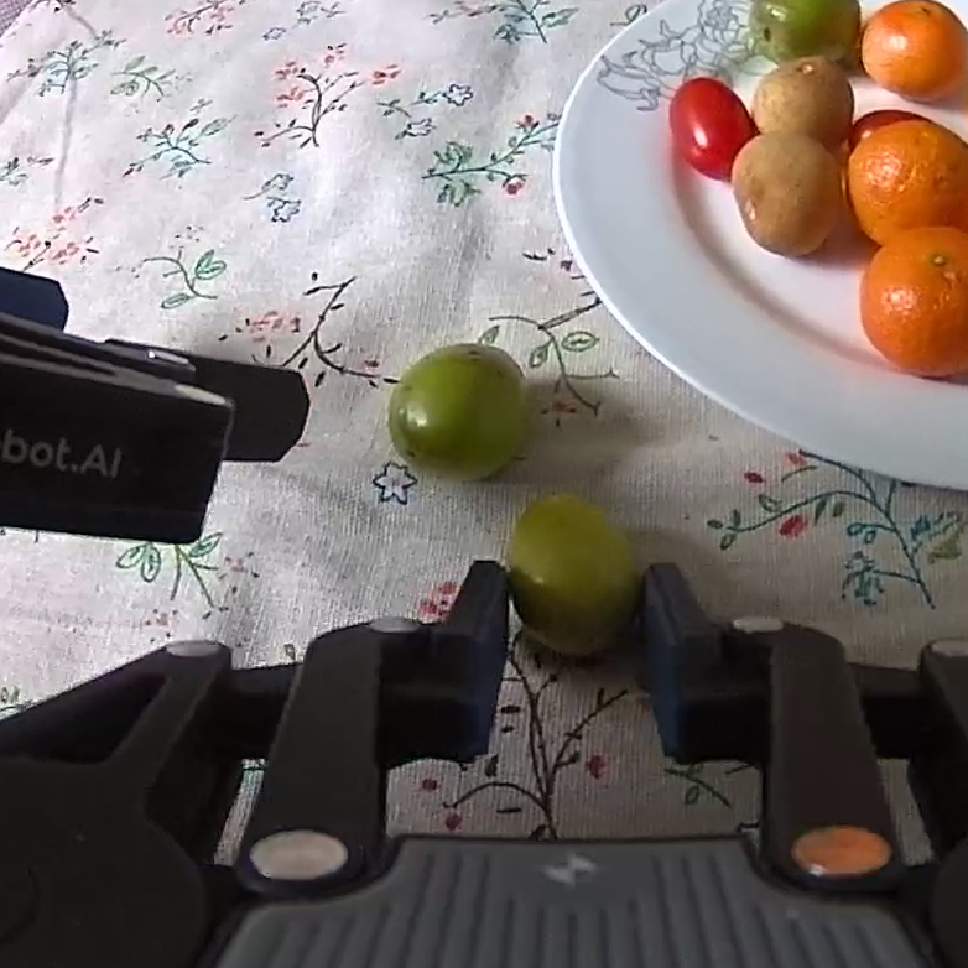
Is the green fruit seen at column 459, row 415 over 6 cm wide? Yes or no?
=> No
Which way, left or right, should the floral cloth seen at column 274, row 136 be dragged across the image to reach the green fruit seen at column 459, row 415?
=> right
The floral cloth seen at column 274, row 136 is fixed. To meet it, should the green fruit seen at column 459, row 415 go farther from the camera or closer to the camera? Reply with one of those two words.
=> farther
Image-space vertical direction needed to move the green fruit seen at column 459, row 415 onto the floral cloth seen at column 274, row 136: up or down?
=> up
